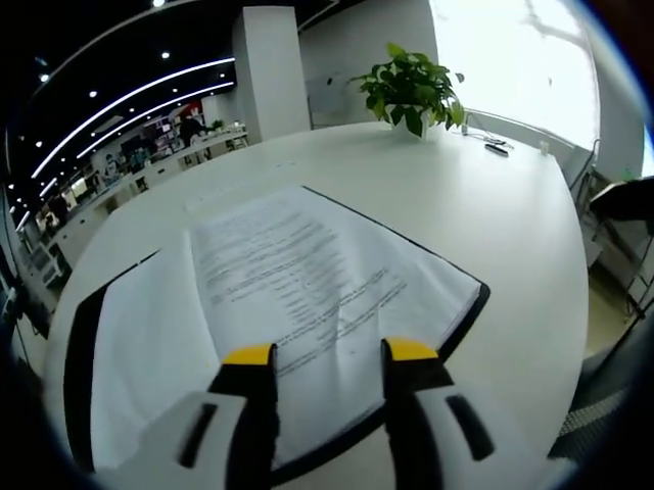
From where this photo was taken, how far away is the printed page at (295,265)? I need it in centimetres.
about 18.0 cm
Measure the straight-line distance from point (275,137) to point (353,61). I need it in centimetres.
about 154.9 cm
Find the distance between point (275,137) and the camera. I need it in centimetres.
about 248.8 cm
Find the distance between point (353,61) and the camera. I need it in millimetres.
about 2135 mm
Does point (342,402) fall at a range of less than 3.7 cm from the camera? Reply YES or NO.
NO
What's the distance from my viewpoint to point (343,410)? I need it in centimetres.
about 8.6 cm
